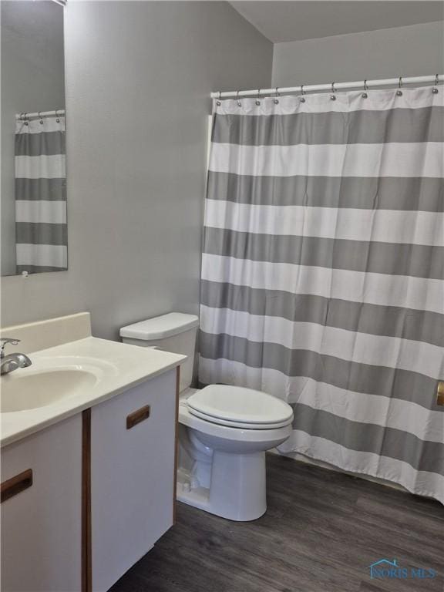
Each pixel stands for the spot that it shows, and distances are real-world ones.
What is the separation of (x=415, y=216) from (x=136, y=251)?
1329 mm

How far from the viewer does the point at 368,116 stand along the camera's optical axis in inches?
85.5

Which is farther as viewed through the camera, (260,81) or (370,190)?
(260,81)

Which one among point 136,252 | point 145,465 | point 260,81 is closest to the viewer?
point 145,465

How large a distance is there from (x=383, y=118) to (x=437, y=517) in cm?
190

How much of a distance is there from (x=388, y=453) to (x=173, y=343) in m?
1.26

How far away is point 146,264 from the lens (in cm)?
217

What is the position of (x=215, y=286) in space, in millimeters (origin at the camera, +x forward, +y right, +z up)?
(2605, -38, 56)

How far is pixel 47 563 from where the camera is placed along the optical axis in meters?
1.15

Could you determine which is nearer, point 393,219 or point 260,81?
point 393,219

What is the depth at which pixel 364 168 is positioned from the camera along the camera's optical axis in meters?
2.21

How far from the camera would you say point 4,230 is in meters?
1.47

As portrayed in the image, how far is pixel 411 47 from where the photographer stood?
2725mm

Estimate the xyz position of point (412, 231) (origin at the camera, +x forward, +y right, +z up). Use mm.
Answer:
(2164, 911, 308)

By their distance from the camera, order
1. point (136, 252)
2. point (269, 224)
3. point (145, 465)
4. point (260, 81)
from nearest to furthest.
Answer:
point (145, 465) → point (136, 252) → point (269, 224) → point (260, 81)

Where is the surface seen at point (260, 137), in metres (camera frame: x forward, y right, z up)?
(2.45, 0.21, 0.86)

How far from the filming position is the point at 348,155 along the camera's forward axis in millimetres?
2238

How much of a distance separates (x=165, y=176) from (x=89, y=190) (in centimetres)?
53

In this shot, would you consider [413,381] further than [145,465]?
Yes

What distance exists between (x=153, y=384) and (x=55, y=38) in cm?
124

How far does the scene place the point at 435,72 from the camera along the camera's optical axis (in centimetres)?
267

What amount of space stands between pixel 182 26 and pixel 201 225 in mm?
1001

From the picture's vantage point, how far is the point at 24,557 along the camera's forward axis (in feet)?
3.54
